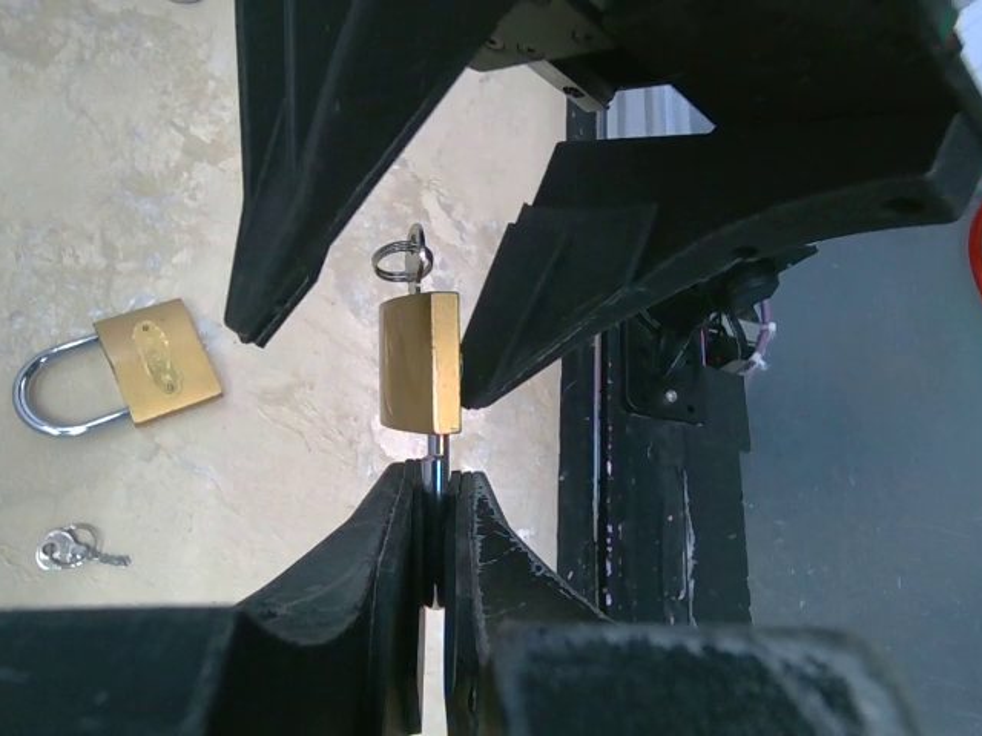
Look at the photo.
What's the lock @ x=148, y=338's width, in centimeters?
approximately 5.2 cm
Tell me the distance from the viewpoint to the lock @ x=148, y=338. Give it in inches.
approximately 15.0 in
